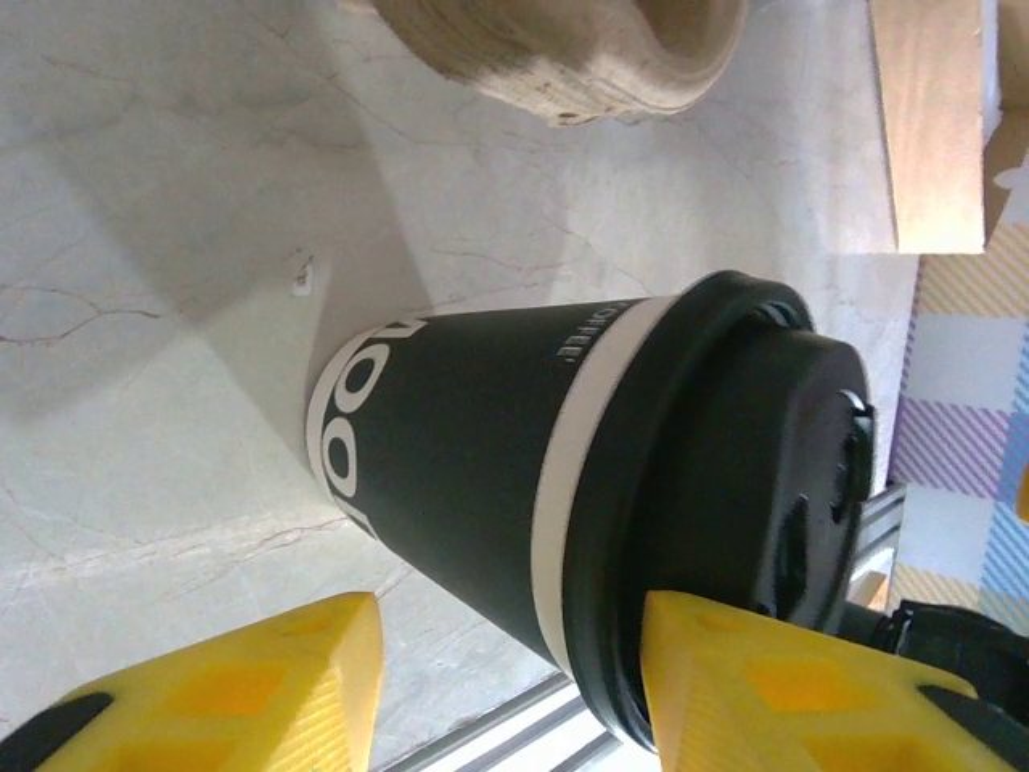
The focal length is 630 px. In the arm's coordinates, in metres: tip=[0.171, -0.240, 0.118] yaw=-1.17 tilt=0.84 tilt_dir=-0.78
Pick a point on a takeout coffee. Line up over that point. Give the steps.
Takeout coffee: at (467, 467)
Going straight down, the gripper lands at: (225, 480)
Gap right in the image ≈ 0.015 m
Gap up in the image ≈ 0.017 m
Image right, in the arm's axes = (cos(yaw), sin(yaw)) = (cos(-1.17), sin(-1.17)) = (0.390, -0.921)
Image up, in the arm's axes = (-sin(yaw), cos(yaw)) = (0.921, 0.390)
Move = gap right · image right + gap up · image up = 0.015 · (0.390, -0.921) + 0.017 · (0.921, 0.390) = (0.022, -0.007) m
New position = tip + move = (0.171, -0.240) + (0.022, -0.007) = (0.193, -0.247) m
Distance to move = √(0.022² + (-0.007)²) = 0.023 m
Lined up to begin with (within 0.02 m)? 0.023 ≥ 0.02, so no
